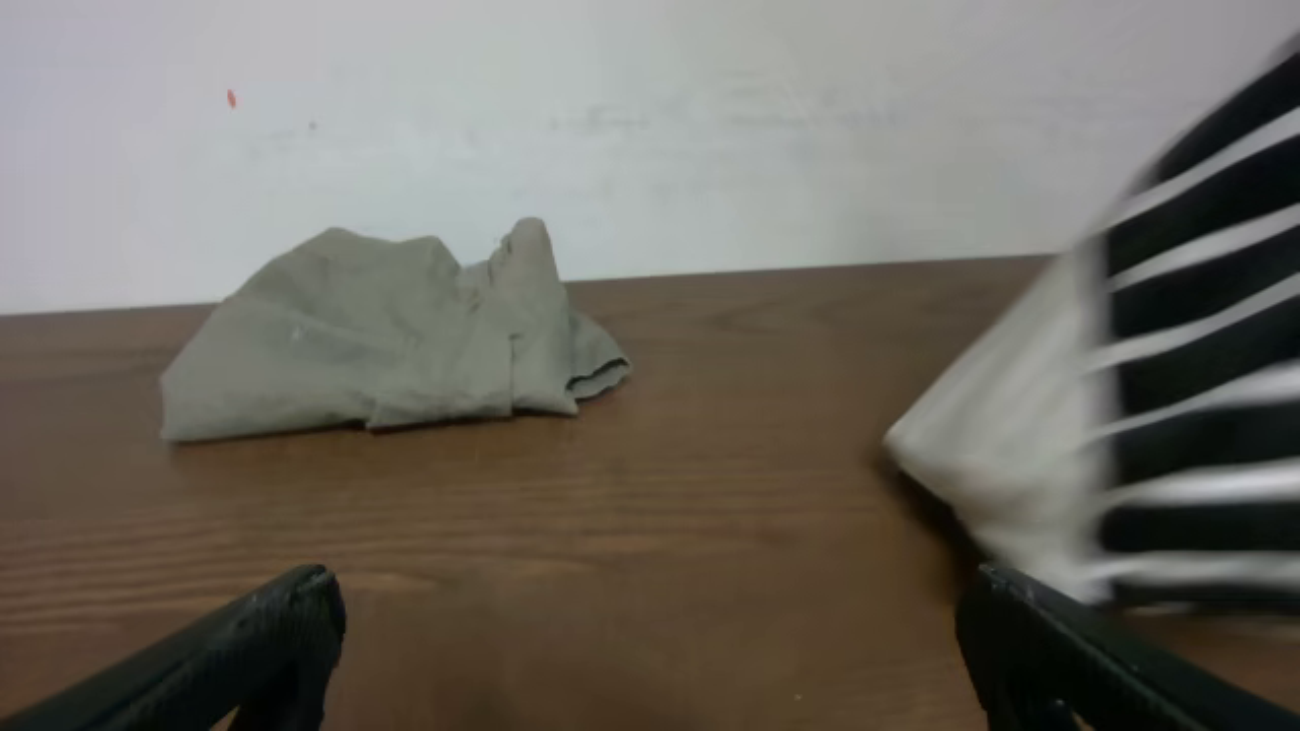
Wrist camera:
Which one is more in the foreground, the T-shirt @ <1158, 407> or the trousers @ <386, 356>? the T-shirt
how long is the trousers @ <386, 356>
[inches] about 9.6 in
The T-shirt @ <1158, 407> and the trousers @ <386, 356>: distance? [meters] about 0.399 m
